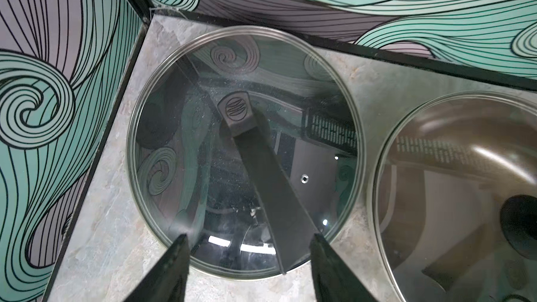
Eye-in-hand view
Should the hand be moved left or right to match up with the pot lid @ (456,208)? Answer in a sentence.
Relative to the gripper, the pot lid @ (456,208) is on the right.
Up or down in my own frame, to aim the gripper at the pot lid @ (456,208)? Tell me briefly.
It's down.
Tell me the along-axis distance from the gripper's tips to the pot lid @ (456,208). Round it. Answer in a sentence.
Projected onto the approach axis, the distance from the fingertips to the pot lid @ (456,208) comes to 0.16 m.
